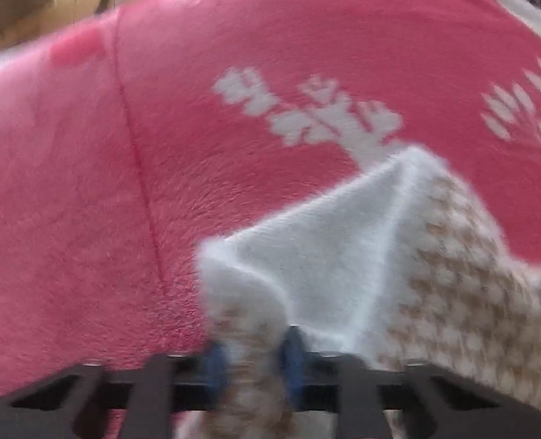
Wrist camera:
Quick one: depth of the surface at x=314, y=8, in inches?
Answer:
8.9in
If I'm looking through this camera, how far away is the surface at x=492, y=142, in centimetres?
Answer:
19.2cm
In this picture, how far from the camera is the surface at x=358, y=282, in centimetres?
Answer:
13.3cm
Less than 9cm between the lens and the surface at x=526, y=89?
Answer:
No
